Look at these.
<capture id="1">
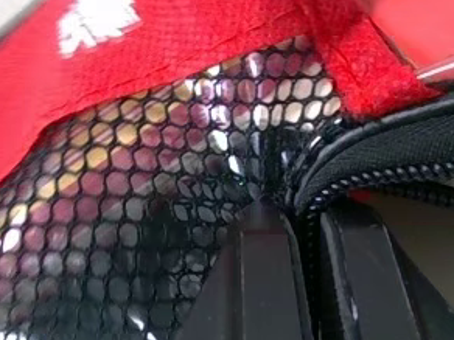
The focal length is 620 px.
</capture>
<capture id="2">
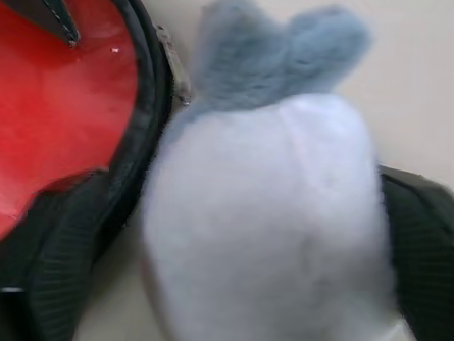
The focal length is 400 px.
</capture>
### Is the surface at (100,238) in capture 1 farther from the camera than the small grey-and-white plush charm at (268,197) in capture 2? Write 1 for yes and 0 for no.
1

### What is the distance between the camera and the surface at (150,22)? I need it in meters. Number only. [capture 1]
0.109

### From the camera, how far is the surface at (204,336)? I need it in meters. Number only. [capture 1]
0.066

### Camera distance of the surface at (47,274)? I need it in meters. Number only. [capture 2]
0.063

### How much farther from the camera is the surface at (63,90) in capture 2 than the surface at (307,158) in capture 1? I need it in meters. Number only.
0.047

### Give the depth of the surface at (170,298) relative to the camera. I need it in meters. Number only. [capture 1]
0.099

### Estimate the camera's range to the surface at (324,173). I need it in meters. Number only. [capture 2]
0.082

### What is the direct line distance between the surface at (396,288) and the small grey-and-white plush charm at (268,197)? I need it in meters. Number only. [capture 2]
0.032

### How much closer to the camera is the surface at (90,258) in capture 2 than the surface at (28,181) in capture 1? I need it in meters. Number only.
0.031

